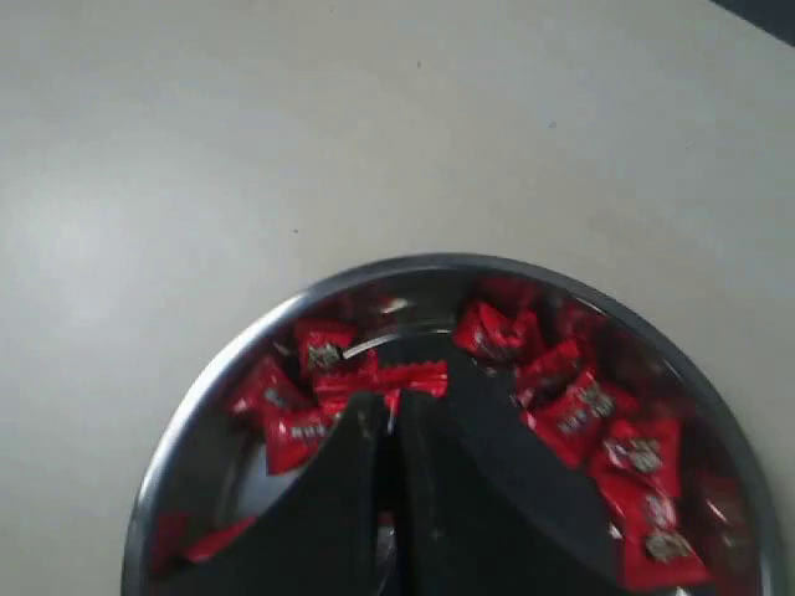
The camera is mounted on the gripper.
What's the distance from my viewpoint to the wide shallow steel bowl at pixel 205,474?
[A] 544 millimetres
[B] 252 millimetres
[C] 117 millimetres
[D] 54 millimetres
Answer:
[B] 252 millimetres
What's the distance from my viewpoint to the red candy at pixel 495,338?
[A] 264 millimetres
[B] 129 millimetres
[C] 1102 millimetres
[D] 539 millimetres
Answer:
[A] 264 millimetres
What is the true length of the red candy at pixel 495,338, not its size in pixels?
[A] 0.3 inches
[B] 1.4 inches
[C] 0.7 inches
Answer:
[B] 1.4 inches
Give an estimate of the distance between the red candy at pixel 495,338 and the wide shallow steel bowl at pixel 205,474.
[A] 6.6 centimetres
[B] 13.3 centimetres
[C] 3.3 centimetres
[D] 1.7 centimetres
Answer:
[B] 13.3 centimetres
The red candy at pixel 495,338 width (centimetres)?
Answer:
2.1 centimetres
